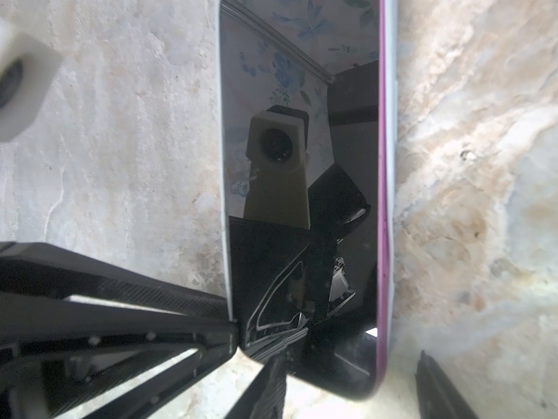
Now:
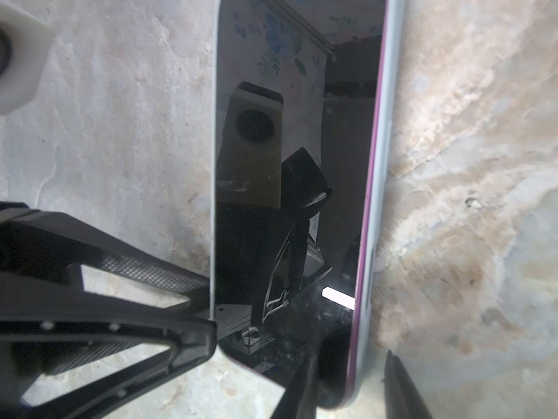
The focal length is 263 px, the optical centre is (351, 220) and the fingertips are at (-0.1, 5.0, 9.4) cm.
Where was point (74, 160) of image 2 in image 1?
[81, 181]
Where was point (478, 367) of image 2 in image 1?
[493, 322]
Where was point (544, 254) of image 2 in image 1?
[544, 194]
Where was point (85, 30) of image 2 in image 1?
[87, 57]
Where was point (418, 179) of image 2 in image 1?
[411, 142]
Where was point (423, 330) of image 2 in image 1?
[433, 292]
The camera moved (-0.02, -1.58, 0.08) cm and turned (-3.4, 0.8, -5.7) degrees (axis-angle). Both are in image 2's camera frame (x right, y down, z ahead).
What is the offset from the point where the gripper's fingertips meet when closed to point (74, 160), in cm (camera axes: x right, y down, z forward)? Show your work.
Same point in image 1: (81, 181)
Lens distortion: small
Without the rotation = (81, 181) rotated by (3.4, -0.8, 5.7) degrees = (76, 136)
Disparity in y = 136 - 160 = -24 px
Pixels from centre = 136 - 220 = -84 px
Depth = (focal length * move down - pixels from centre * move ahead) / disparity = (263 * (-1.58) - (-84) * 0.08) / (-24) = (-415.54 - (-6.72)) / (-24) = -408.82 / (-24) = 17.0 cm
Right of the camera ≈ -17.9 cm
Down from the camera ≈ -3.7 cm
From the fingertips = (right, down, depth) - fingertips = (-17.9, -3.7, 17.0) - (-0.1, 5.0, 9.4) = (-17.8, -8.7, 7.6) cm
Between the fingers? no
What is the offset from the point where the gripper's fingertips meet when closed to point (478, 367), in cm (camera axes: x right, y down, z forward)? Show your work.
Same point in image 1: (493, 322)
Lens distortion: small
Without the rotation = (493, 322) rotated by (3.4, -0.8, 5.7) degrees = (476, 317)
Disparity in y = 317 - 367 = -50 px
Pixels from centre = 317 - 220 = 97 px
Depth = (focal length * move down - pixels from centre * move ahead) / disparity = (263 * (-1.58) - 97 * 0.08) / (-50) = (-415.54 - 7.76) / (-50) = -423.3 / (-50) = 8.5 cm
Right of the camera ≈ 4.1 cm
Down from the camera ≈ 4.4 cm
From the fingertips = (right, down, depth) - fingertips = (4.1, 4.4, 8.5) - (-0.1, 5.0, 9.4) = (4.2, -0.6, -0.9) cm
Between the fingers? maybe
